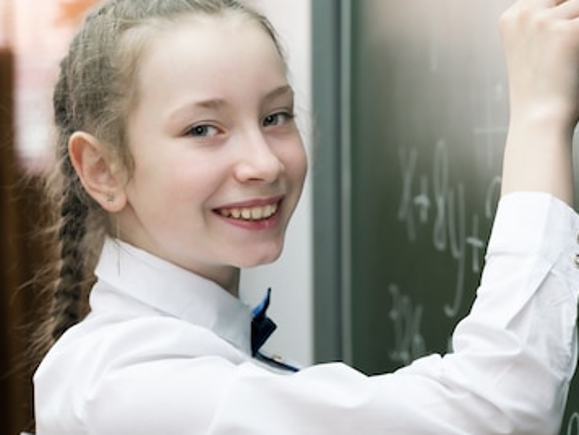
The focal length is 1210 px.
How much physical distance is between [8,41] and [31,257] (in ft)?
1.71

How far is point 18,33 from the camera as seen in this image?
2942 mm

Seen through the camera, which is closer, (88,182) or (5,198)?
(88,182)

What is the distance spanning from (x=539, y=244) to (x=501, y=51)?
1.69ft

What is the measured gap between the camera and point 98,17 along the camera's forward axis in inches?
48.3

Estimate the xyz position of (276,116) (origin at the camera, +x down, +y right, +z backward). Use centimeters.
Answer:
(-9, -1, -114)

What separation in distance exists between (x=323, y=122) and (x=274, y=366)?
0.82m

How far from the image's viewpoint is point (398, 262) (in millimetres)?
1762

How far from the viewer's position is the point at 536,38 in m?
0.96

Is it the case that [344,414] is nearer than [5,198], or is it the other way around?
[344,414]

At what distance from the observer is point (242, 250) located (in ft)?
3.61

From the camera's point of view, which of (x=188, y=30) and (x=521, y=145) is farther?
(x=188, y=30)

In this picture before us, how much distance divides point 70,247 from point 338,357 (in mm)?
837

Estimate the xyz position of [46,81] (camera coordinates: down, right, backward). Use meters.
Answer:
(-0.32, -0.58, -2.96)

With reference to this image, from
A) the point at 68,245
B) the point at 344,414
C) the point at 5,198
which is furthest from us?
the point at 5,198

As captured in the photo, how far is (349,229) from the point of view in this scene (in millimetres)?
2010

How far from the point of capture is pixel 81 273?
140 cm

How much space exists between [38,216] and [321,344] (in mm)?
1146

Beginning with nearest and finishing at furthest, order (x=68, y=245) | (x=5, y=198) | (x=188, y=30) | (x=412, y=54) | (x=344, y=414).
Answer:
1. (x=344, y=414)
2. (x=188, y=30)
3. (x=68, y=245)
4. (x=412, y=54)
5. (x=5, y=198)

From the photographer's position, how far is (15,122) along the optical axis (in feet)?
9.69

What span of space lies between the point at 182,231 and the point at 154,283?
0.07m

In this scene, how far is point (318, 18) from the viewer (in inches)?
79.5

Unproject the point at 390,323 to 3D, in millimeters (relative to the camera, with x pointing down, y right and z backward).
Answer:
(159, 150, -1811)
